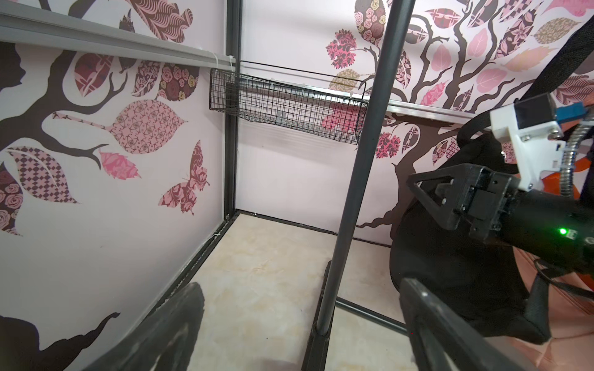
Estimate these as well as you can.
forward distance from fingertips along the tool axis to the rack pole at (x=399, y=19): 187 millimeters
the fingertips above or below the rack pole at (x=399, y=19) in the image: below
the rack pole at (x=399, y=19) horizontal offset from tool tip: 99 millimeters right
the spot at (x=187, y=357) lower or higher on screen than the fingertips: lower
